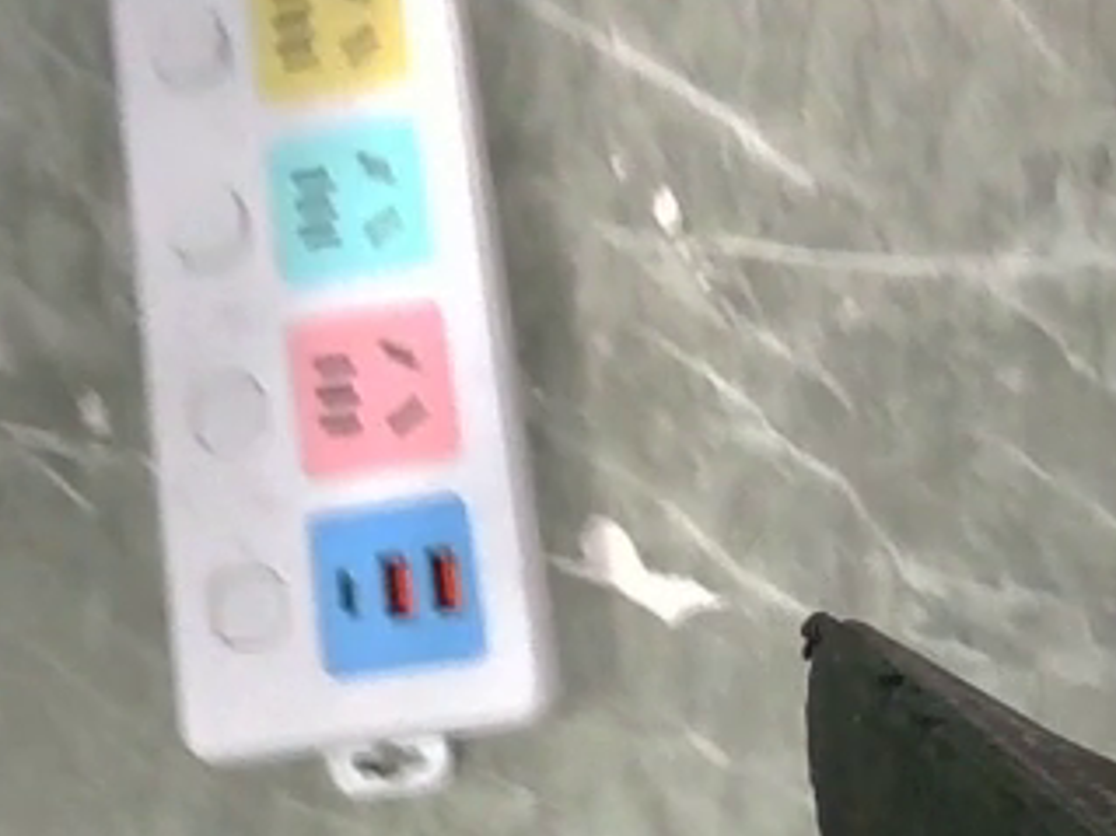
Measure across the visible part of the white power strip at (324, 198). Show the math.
Physical span ≈ 7.8 cm
Edge pixels: (134, 217), (485, 183)
Apparent span = √((485 - 134)² + (217 - 183)²) = 353 px
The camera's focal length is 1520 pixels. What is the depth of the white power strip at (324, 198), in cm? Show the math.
Distance = focal length × physical span / apparent span = 1520 × 7.8 / 353 = 33.6 cm
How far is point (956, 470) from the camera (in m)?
0.329
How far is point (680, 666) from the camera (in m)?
0.332
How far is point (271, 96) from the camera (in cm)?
33.4
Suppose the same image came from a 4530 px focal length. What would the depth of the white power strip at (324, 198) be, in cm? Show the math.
Distance = focal length × physical span / apparent span = 4530 × 7.8 / 353 = 100.1 cm
